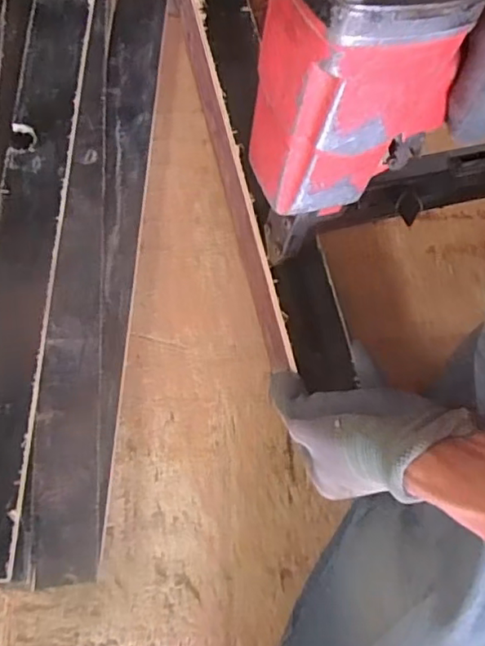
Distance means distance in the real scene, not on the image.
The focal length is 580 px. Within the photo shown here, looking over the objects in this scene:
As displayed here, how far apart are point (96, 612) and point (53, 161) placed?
0.35 metres

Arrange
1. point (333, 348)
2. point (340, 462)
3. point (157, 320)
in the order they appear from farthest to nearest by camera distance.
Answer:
point (157, 320) → point (333, 348) → point (340, 462)

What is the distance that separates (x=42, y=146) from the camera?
450mm

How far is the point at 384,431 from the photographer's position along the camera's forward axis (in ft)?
1.12

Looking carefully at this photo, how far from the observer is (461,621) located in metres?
0.37

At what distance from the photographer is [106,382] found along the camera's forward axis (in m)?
0.46

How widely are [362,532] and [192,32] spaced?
0.43 metres

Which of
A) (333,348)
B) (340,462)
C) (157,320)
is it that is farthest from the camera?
(157,320)

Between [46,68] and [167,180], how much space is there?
0.14 m

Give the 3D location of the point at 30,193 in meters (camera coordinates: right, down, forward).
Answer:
(-0.167, -0.102, 0.442)

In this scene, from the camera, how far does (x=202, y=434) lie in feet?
1.56

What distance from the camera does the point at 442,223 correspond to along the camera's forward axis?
1.677ft

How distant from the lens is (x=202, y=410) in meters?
0.48

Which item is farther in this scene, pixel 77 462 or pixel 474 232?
pixel 474 232

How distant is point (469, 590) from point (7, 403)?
1.085ft

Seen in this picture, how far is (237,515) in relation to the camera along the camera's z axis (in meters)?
0.47

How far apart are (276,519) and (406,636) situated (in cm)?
12.4

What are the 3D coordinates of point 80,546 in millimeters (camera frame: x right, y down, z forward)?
(-117, 160, 430)

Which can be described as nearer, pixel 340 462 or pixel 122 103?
pixel 340 462

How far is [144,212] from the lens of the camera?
1.635 ft

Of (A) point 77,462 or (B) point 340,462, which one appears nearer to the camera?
(B) point 340,462

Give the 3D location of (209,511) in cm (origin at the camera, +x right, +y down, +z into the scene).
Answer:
(-2.6, 14.7, 47.0)

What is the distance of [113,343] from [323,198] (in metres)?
0.23
